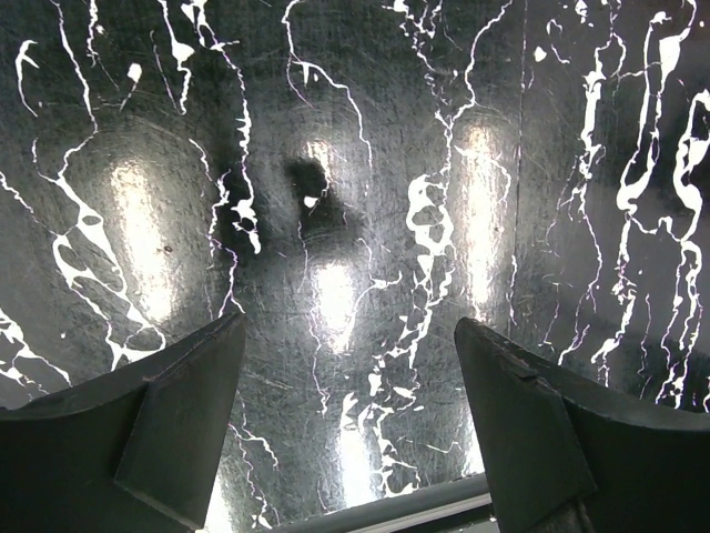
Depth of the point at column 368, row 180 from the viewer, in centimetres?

21.3

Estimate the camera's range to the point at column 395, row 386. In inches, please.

10.0

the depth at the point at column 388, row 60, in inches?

7.8

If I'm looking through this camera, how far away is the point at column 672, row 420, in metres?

0.065

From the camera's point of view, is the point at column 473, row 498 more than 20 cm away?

Yes.

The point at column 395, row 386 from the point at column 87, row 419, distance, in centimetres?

20.7

